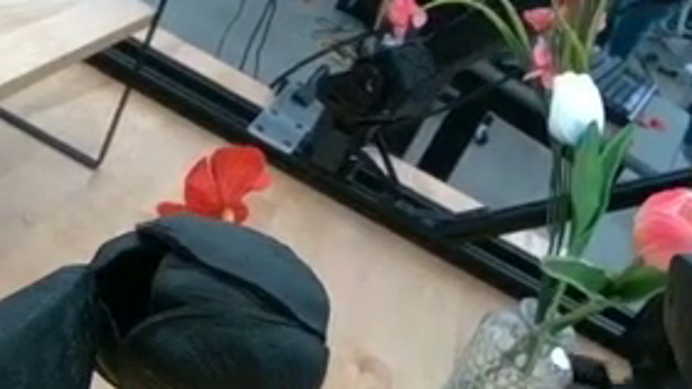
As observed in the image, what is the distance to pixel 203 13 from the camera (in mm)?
3286

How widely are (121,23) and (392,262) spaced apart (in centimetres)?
33.8

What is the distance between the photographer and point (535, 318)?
58.0 centimetres

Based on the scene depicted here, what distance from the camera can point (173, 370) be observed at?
0.121m

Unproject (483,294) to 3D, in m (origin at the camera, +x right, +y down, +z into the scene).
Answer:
(0.130, 0.094, 0.776)

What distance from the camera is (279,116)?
0.835m

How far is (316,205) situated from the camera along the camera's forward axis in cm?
76.8

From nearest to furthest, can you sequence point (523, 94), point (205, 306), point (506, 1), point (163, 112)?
1. point (205, 306)
2. point (506, 1)
3. point (163, 112)
4. point (523, 94)

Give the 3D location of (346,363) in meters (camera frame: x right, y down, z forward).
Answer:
(-0.001, 0.122, 0.591)

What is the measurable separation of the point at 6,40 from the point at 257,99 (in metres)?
0.454

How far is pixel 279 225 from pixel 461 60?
0.732 ft

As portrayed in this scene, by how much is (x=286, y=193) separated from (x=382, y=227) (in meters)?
0.104

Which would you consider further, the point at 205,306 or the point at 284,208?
the point at 284,208

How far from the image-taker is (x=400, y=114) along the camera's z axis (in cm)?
75.8

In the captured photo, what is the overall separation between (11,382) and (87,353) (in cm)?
2.1

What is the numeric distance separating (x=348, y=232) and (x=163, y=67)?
0.267 meters

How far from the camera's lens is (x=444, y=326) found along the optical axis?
0.698 meters

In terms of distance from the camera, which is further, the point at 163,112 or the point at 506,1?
the point at 163,112

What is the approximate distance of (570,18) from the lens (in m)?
0.532

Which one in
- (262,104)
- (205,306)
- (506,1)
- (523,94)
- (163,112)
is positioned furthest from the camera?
(523,94)

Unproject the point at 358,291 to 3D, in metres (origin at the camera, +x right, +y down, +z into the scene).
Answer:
(0.009, 0.081, 0.677)

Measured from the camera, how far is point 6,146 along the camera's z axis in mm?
612

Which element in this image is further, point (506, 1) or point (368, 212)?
point (368, 212)
